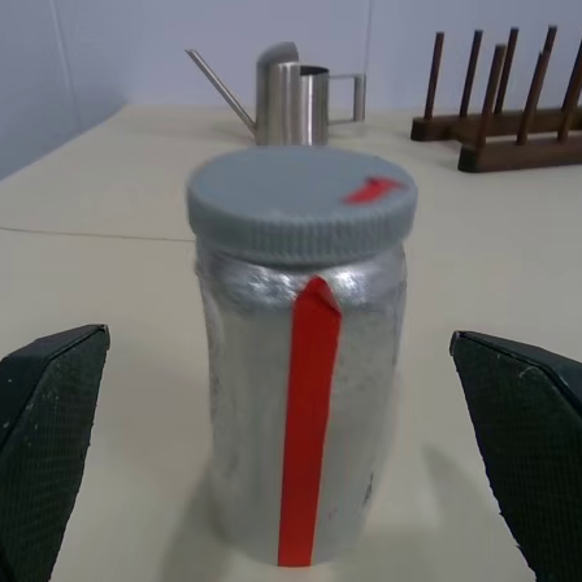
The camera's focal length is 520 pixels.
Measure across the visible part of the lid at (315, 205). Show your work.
Real size ≈ 4.7 cm
Edge pixels: (189, 205), (415, 205)
Size in pixels = 415 - 189 = 226 px
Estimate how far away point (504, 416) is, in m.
0.084
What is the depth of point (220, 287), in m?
0.099
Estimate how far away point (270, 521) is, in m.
0.133
